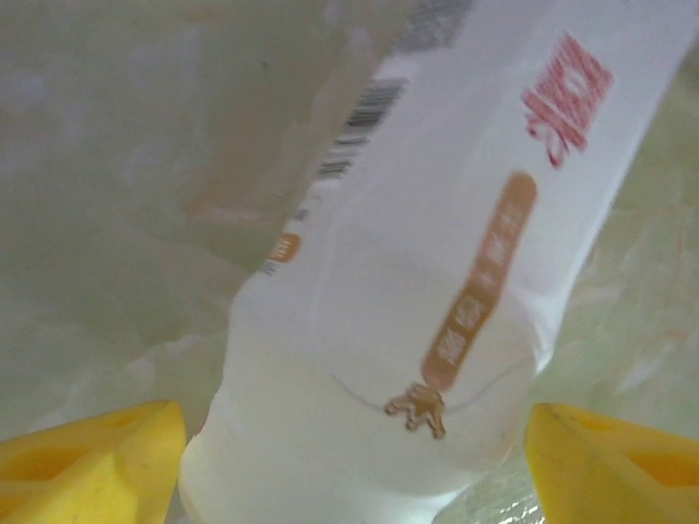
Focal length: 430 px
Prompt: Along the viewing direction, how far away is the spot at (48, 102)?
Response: around 11.8 centimetres

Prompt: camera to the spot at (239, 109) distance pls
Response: around 13.0 centimetres

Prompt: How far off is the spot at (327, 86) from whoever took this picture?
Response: around 13.6 centimetres

